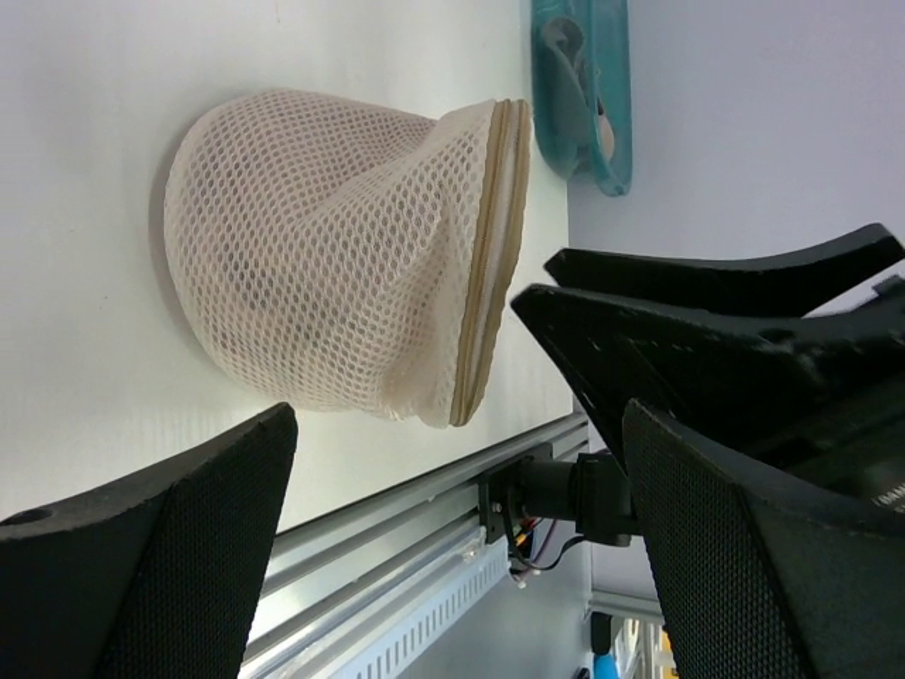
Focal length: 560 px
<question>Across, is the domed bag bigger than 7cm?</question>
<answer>yes</answer>
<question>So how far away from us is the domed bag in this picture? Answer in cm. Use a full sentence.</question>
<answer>The domed bag sits 22.4cm from the camera.</answer>
